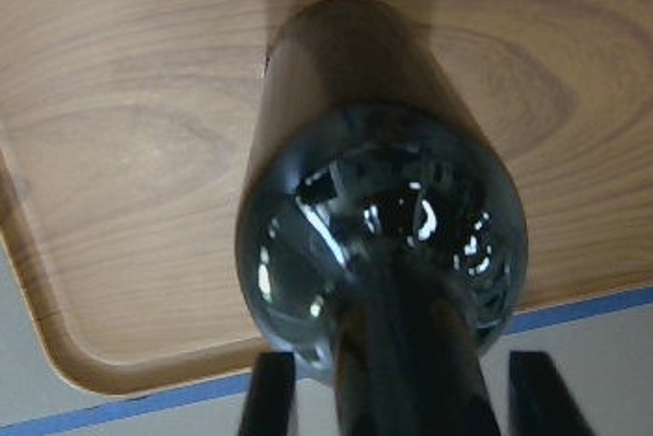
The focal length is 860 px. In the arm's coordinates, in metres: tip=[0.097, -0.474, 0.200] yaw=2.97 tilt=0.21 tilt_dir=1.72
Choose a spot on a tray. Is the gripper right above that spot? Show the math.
Tray: pixel (99, 23)
Going straight down, the gripper lands at: (331, 79)
Gap right in the image: about -0.092 m
Gap up in the image: about 0.028 m
Image right, in the arm's axes = (cos(yaw), sin(yaw)) = (cos(2.97), sin(2.97)) = (-0.985, 0.171)
Image up, in the arm's axes = (-sin(yaw), cos(yaw)) = (-0.171, -0.985)
Move = gap right * image right + gap up * image up = -0.092 * (-0.985, 0.171) + 0.028 * (-0.171, -0.985) = (0.086, -0.043) m
Target = tip + move = (0.097, -0.474) + (0.086, -0.043) = (0.183, -0.517) m
Distance to move = sqrt(0.086^2 + (-0.043)^2) = 0.096 m
Lined up (within 0.02 m)? 0.096 >= 0.02, so no
